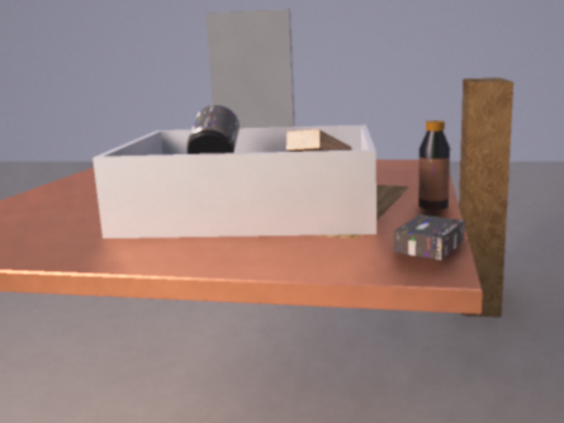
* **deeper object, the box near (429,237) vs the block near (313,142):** the block
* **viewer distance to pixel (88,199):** 111 cm
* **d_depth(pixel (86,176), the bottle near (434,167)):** 42 cm
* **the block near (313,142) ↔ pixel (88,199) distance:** 49 cm
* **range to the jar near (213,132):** 89 cm
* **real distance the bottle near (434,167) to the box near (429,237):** 24 cm
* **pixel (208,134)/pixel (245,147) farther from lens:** pixel (245,147)
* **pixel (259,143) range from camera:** 110 cm
